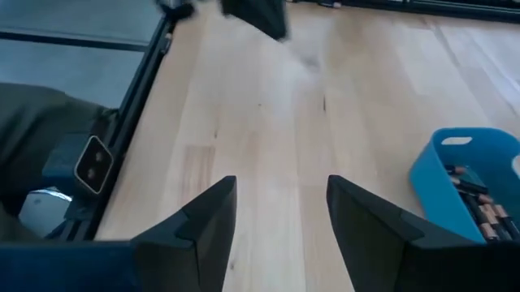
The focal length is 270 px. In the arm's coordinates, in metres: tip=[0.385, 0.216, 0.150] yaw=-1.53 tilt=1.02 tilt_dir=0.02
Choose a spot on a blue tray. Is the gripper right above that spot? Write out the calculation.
Blue tray: at (486, 154)
Where the gripper would land: (264, 274)
Error right in the image ~ 0.241 m
Error up in the image ~ 0.117 m
Image right, in the arm's axes = (cos(yaw), sin(yaw)) = (cos(-1.53), sin(-1.53)) = (0.041, -0.999)
Image up, in the arm's axes = (-sin(yaw), cos(yaw)) = (0.999, 0.041)
Move = error right * image right + error up * image up = 0.241 * (0.041, -0.999) + 0.117 * (0.999, 0.041) = (0.127, -0.236) m
Target = tip + move = (0.385, 0.216) + (0.127, -0.236) = (0.512, -0.020) m
Distance to move = sqrt(0.127**2 + (-0.236)**2) = 0.268 m
Lined up (within 0.02 m)? 0.268 >= 0.02, so no
